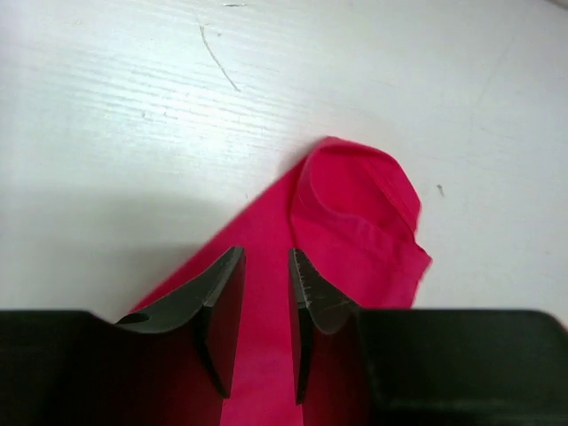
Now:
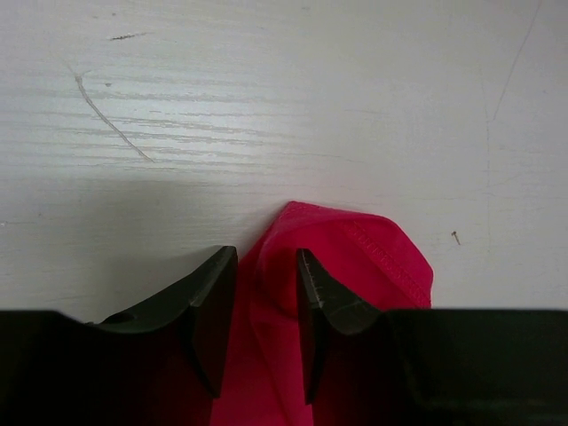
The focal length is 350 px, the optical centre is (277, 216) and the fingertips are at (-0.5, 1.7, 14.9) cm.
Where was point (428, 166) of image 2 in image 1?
[424, 132]
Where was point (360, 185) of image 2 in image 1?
[374, 135]
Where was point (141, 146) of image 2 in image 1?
[233, 80]
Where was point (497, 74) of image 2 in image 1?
[482, 72]
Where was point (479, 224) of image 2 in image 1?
[459, 183]
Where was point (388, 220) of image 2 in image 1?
[392, 158]
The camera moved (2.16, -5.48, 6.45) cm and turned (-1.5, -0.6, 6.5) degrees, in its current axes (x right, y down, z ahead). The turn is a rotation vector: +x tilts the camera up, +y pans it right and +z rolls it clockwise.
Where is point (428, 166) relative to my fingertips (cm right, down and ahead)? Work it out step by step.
Match in image 1: (424, 132)
Lens distortion: small
With the camera's turn undone = (424, 132) rotated by (1.5, 0.6, -6.5) degrees = (418, 105)
Parallax in y = 105 - 166 = -61 px
Pixels from centre = 105 - 216 = -111 px
Depth = (focal length × move down - pixels from centre × move ahead) / parallax = (350 × (-5.48) - (-111) × 6.45) / (-61) = (-1918 - (-715.95)) / (-61) = -1202.05 / (-61) = 19.7 cm
Right of the camera = (x - centre x) × depth / focal length = (428 - 277) × 19.7 / 350 = 8.5 cm
Down from the camera = (y - centre y) × depth / focal length = (166 - 216) × 19.7 / 350 = -2.8 cm
Offset = (right, down, depth) - fingertips = (8.5, -2.8, 19.7) - (-0.5, 1.7, 14.9) = (9.0, -4.5, 4.8) cm
Between the fingers? no
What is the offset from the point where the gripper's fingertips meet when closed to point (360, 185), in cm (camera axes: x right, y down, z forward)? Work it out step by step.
Match in image 1: (374, 135)
Lens distortion: small
With the camera's turn undone = (374, 135) rotated by (1.5, 0.6, -6.5) degrees = (368, 114)
Parallax in y = 114 - 185 = -71 px
Pixels from centre = 114 - 216 = -102 px
Depth = (focal length × move down - pixels from centre × move ahead) / parallax = (350 × (-5.48) - (-102) × 6.45) / (-71) = (-1918 - (-657.9)) / (-71) = -1260.1 / (-71) = 17.7 cm
Right of the camera = (x - centre x) × depth / focal length = (360 - 277) × 17.7 / 350 = 4.2 cm
Down from the camera = (y - centre y) × depth / focal length = (185 - 216) × 17.7 / 350 = -1.6 cm
Offset = (right, down, depth) - fingertips = (4.2, -1.6, 17.7) - (-0.5, 1.7, 14.9) = (4.7, -3.3, 2.8) cm
Between the fingers? no
